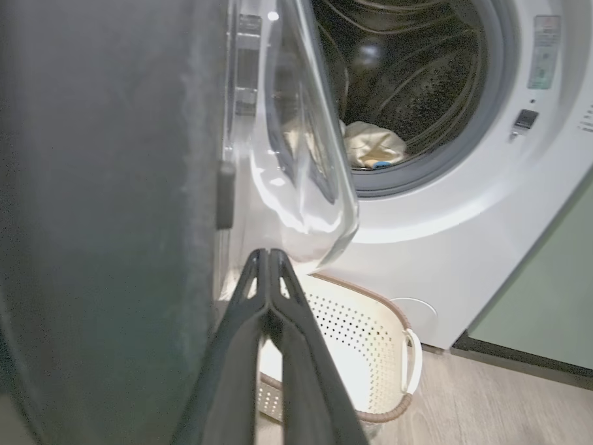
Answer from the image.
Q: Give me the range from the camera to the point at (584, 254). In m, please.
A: 0.478
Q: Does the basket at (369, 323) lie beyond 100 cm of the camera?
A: No.
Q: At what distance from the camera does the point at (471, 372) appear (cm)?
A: 66.1
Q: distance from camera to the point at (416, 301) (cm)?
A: 59.8
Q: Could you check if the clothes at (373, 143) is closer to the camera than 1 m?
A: Yes.
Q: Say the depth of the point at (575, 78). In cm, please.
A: 36.1
